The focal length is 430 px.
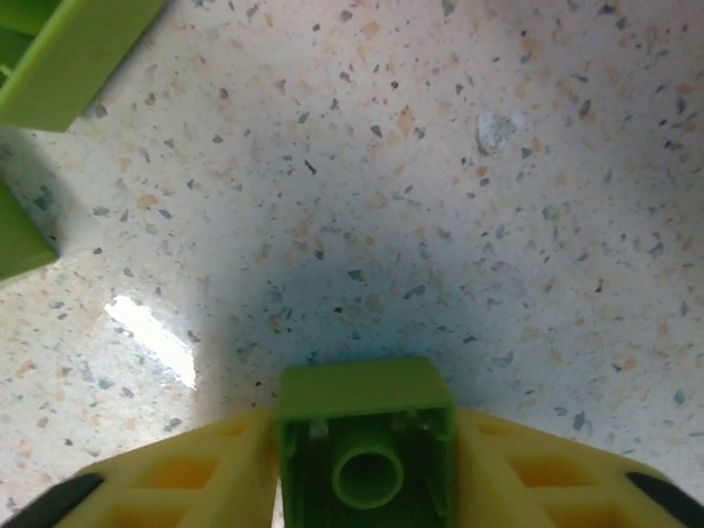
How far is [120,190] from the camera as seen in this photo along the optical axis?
84 millimetres

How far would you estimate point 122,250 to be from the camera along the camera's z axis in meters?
0.09

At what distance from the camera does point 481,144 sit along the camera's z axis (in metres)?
0.09

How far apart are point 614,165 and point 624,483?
0.06 metres

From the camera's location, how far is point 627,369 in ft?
0.34

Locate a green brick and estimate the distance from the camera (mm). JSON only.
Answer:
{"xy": [363, 397], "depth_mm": 80}

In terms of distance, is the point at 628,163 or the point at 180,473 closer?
the point at 180,473

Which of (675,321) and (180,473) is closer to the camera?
(180,473)

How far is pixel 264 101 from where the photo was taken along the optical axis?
0.272 ft

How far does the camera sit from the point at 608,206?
94mm

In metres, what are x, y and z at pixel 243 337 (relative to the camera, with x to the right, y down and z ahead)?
(-0.024, 0.015, 0.093)

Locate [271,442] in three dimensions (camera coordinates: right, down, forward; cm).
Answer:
(-1.6, 3.3, 8.2)

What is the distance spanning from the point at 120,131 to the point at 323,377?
6.3 cm

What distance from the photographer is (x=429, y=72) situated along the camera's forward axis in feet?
0.28

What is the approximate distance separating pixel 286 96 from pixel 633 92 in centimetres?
7.1

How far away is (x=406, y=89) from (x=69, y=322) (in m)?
0.08

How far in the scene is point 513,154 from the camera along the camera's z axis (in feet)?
0.29
